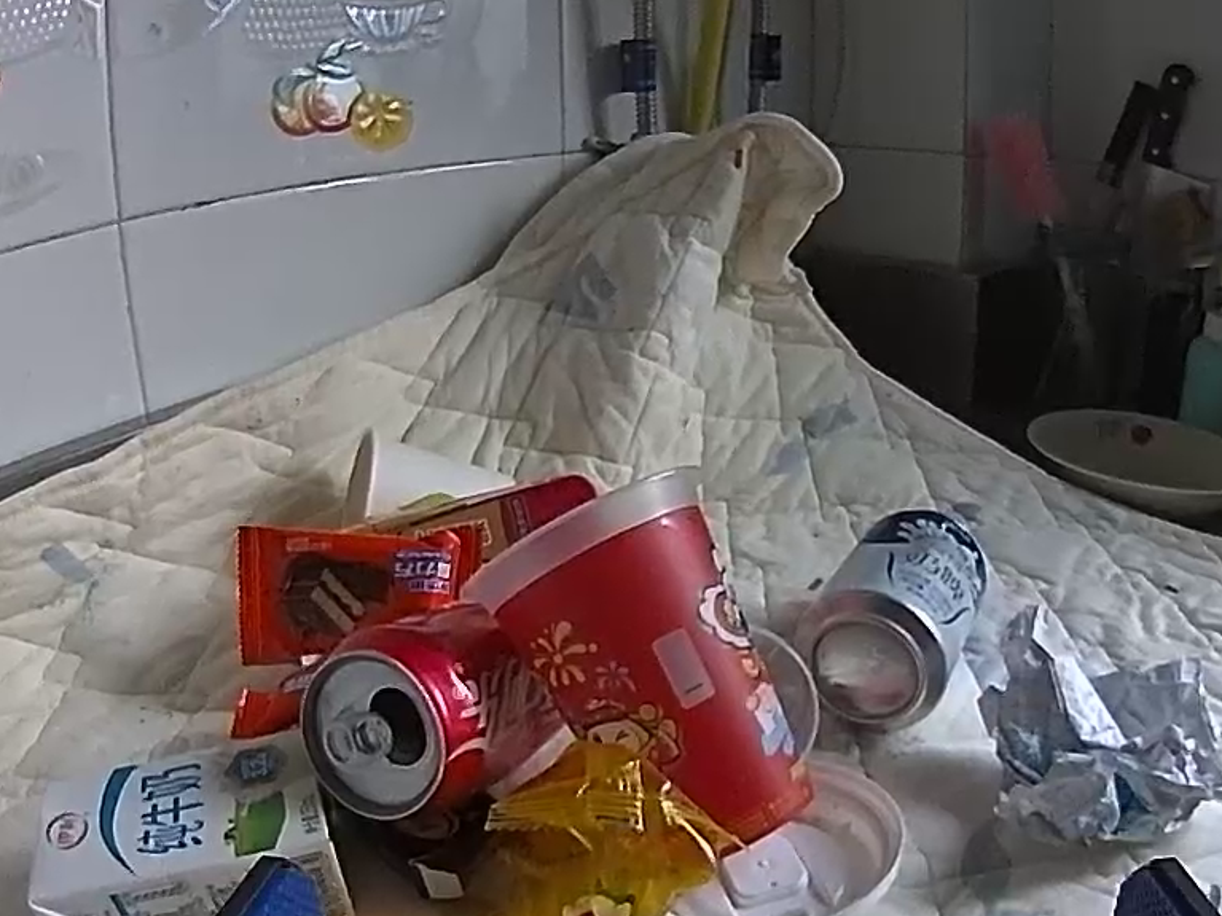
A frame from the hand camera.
From the camera's view, does the red snack packet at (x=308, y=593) sit to the right or to the left of the silver can at (x=883, y=636)? -> left
What camera-frame translation would place the red snack packet at (x=308, y=593) exactly where the milk carton at (x=139, y=859) is (left/right, up/down, forward/back)? Roughly is fine. -> left by 0 cm; down by 8 cm; back by 14 cm
Is the 2.6 cm opening of the gripper wide enough for the silver can at (x=883, y=636)? (Y/N) -> N
In the wrist camera's frame, what's the left/right, up/down and forward/back translation from the red cola can at (x=432, y=708) to the red snack packet at (x=308, y=593)? Roughly is fine. -> left by 9 cm; up by 3 cm; forward by 12 cm
quick one: in the image, would the silver can at (x=883, y=636) go down or up to get to the milk carton at (x=139, y=859)? -> down
